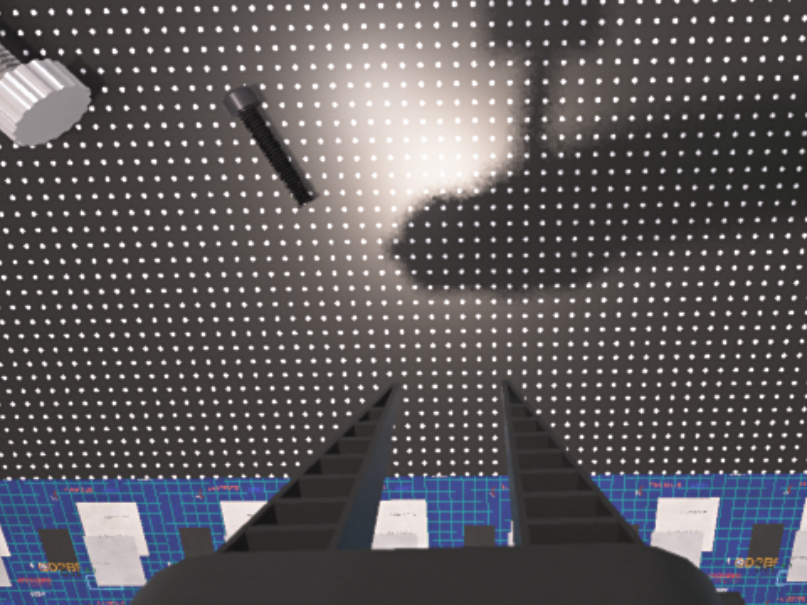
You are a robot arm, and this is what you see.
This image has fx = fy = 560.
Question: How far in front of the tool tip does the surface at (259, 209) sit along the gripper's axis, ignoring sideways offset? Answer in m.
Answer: 0.123 m.

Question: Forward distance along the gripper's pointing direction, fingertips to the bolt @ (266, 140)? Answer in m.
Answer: 0.112 m.

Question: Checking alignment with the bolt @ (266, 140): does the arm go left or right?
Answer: Left.

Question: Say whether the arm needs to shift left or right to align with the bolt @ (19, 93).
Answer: Left.

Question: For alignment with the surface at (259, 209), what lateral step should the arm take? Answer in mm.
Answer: 101 mm left.

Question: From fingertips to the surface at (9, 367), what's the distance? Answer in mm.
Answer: 286 mm.

